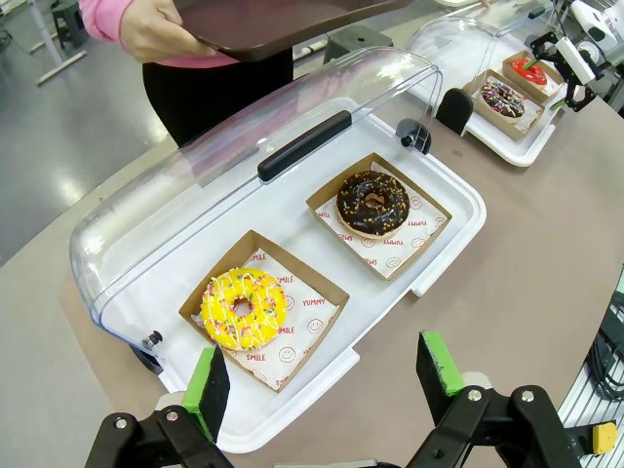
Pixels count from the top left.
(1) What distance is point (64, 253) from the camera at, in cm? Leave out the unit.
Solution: 138.8
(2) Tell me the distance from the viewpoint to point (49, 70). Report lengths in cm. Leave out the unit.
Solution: 218.1
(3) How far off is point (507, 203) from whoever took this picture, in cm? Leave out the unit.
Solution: 48.1
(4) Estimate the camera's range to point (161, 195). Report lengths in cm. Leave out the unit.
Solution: 26.8
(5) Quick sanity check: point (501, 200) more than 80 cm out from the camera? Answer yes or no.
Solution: no
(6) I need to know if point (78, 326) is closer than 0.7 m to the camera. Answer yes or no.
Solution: yes
